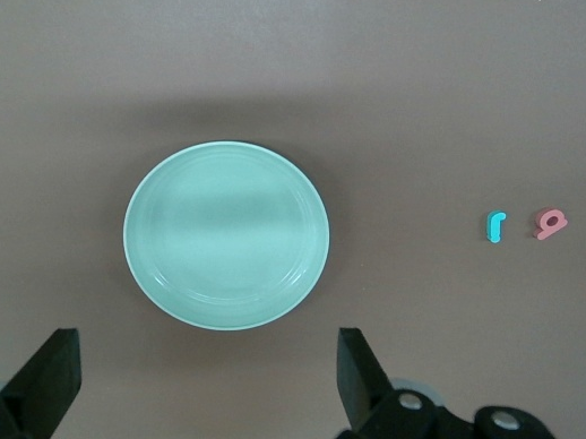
How far forward must the end effector still travel before its fingertips draw level with the green plate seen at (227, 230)? Answer: 0.277 meters more.
